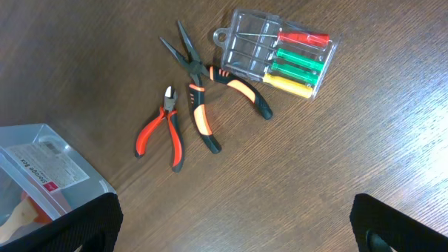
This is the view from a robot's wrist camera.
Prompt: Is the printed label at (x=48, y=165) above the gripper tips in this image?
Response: Yes.

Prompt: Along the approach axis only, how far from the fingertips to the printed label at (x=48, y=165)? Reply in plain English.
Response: Counting only the direction the gripper points, the printed label at (x=48, y=165) is ahead of the jaw tips by 18.1 centimeters.

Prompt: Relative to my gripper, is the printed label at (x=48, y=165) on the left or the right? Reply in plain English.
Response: In this image, the printed label at (x=48, y=165) sits on the gripper's left.

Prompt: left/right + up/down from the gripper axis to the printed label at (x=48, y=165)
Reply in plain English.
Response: The alignment correction needed for the printed label at (x=48, y=165) in the gripper's frame is 24.3 centimeters left and 11.3 centimeters down.

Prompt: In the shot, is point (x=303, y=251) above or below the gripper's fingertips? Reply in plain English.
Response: In the shot, point (x=303, y=251) is below the gripper's fingertips.

